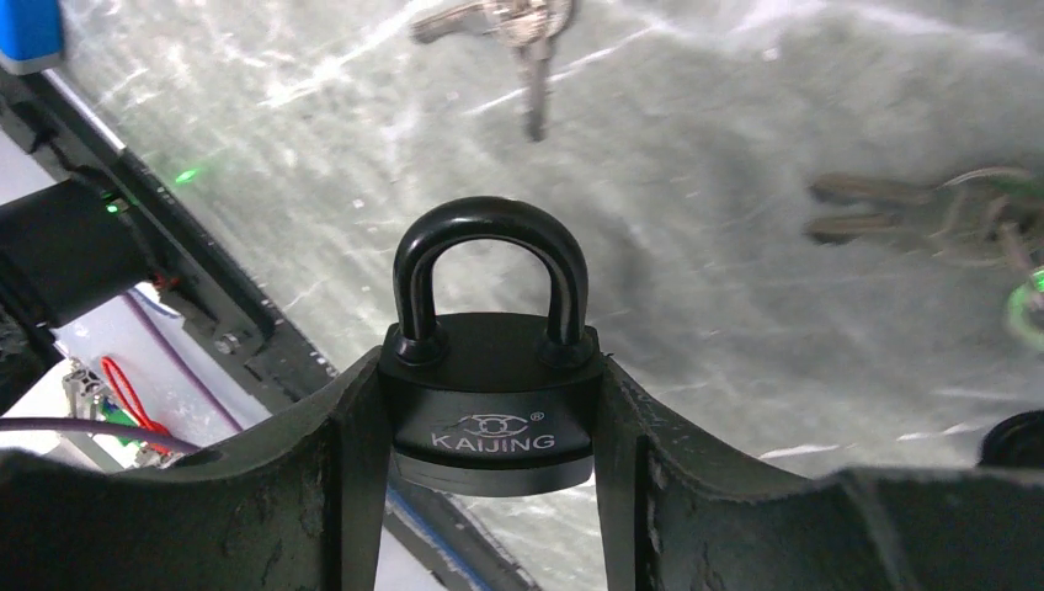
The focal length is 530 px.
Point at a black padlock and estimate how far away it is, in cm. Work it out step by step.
Pixel: (490, 374)
Opposite edges: (387, 335), (602, 359)
Size in pixels = √((602 - 387)² + (359 - 335)²) = 216 px
Actual size ≈ 5.5 cm
Depth = focal length × actual size / size in pixels = 530 × 5.5 / 216 = 13.5 cm
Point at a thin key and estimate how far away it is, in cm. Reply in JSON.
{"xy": [447, 24], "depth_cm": 13.9}
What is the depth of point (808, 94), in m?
0.109
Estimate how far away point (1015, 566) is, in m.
0.031
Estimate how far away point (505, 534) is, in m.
0.310
